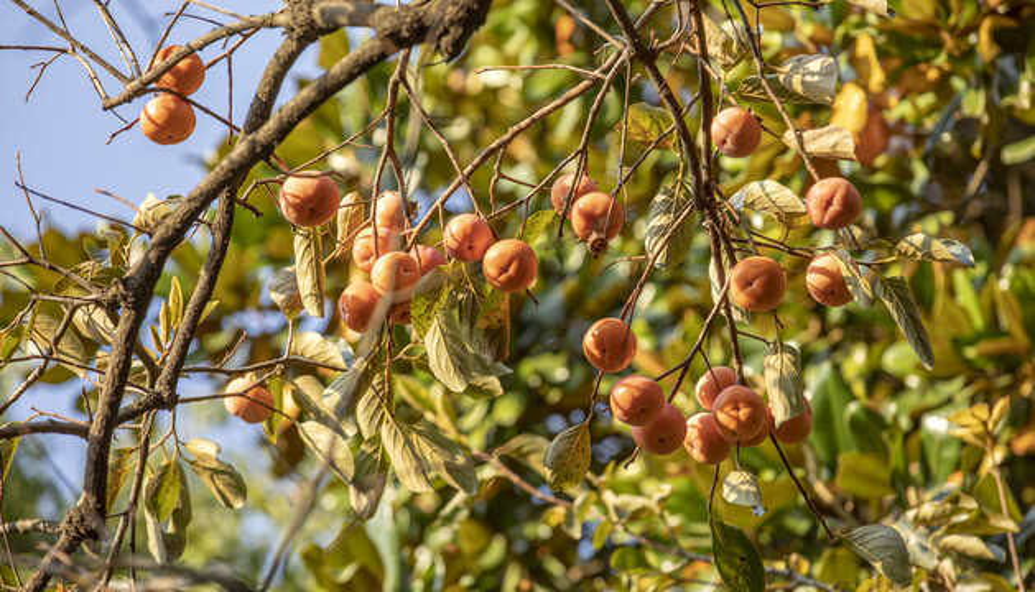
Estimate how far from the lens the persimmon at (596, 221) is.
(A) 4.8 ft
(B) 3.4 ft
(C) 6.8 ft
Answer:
(A) 4.8 ft
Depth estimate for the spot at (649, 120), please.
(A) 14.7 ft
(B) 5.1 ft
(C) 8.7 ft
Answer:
(B) 5.1 ft
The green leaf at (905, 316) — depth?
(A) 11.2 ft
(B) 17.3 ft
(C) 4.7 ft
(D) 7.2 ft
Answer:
(C) 4.7 ft
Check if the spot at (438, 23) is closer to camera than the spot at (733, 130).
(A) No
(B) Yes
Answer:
(B) Yes
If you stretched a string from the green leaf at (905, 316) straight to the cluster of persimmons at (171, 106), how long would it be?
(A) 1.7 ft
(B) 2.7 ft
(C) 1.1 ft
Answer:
(B) 2.7 ft
